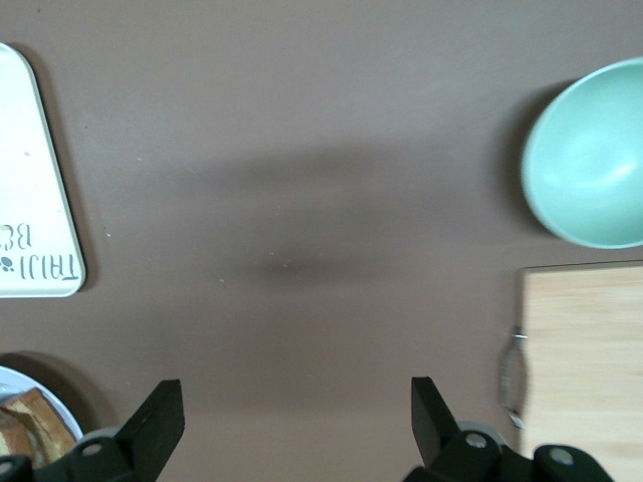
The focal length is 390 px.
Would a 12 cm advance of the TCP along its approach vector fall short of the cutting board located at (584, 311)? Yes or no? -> Yes
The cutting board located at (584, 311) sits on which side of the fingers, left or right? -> right
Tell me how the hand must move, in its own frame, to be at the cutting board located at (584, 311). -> Right: 25.0 cm; down: 2.5 cm; forward: 18.4 cm
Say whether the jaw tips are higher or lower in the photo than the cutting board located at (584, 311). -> Lower
